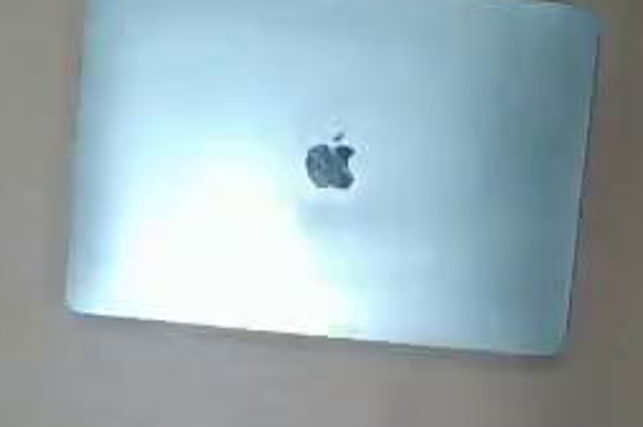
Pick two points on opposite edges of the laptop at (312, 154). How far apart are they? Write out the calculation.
True size: about 30.5 cm
Edges: (77, 133), (581, 179)
Apparent size = sqrt((581 - 77)^2 + (179 - 133)^2) = 506 px
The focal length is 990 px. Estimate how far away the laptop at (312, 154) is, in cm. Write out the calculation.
Distance = focal length * true size / apparent size = 990 * 30.5 / 506 = 59.7 cm
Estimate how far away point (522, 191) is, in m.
0.602
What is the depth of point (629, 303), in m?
0.611
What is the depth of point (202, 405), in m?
0.609
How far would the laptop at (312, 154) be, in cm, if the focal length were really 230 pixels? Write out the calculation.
Distance = focal length * true size / apparent size = 230 * 30.5 / 506 = 13.9 cm
